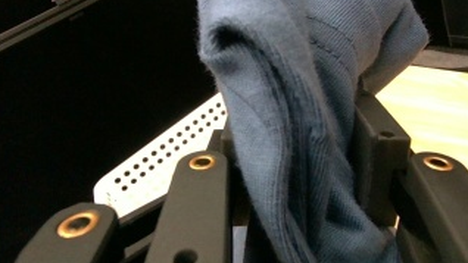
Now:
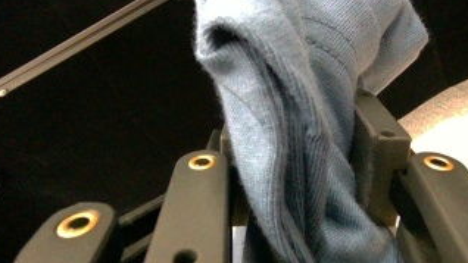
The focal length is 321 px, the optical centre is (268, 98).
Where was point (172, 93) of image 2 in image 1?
[69, 106]
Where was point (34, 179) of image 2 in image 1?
out of view
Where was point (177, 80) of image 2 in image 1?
[73, 93]
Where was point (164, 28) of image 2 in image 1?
[57, 46]
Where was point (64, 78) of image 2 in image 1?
out of view
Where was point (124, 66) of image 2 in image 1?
[16, 84]
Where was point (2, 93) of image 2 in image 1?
out of view
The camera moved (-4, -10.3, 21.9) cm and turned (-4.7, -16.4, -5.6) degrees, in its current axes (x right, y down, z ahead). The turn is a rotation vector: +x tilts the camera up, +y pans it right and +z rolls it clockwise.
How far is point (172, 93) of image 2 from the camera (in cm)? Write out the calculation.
Match in image 1: (69, 106)
Lens distortion: small
Without the rotation = (69, 106) rotated by (4.7, 16.4, 5.6) degrees = (180, 67)
Disparity in y = 67 - 93 = -26 px
Pixels from centre = 67 - 98 = -31 px
Depth = (focal length * move down - pixels from centre * move ahead) / disparity = (321 * (-10.3) - (-31) * 21.9) / (-26) = (-3306.3 - (-678.9)) / (-26) = -2627.4 / (-26) = 101.1 cm
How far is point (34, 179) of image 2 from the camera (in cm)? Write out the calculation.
Match in image 1: out of view, so can't triangulate
Estimated depth: about 108.9 cm
